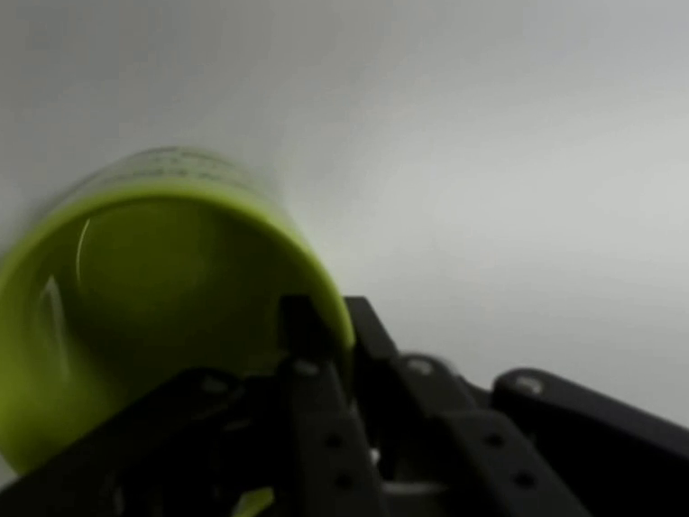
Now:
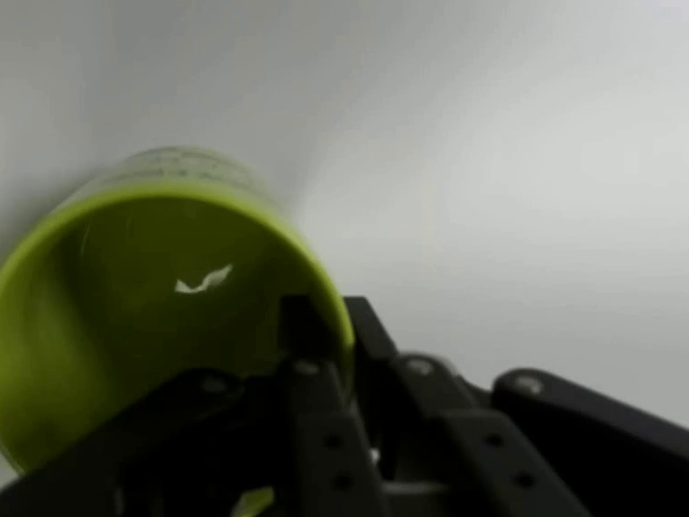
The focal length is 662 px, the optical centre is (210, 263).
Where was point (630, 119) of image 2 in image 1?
out of view
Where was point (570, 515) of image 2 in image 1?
on the gripper
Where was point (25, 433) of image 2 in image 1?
moved
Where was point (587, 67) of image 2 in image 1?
out of view
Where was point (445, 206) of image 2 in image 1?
out of view
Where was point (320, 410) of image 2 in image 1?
on the gripper
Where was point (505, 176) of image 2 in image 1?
out of view
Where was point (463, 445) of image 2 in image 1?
on the gripper
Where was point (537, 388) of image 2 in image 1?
on the gripper
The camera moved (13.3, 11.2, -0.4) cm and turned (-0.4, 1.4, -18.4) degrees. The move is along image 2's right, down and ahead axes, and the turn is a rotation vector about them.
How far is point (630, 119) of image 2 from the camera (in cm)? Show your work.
Match in image 1: out of view, so can't triangulate
Depth by eye ≈ 24.9 cm
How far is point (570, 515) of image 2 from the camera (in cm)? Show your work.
Match in image 1: it moves with the camera, so can't triangulate
Depth by eye ≈ 8.1 cm
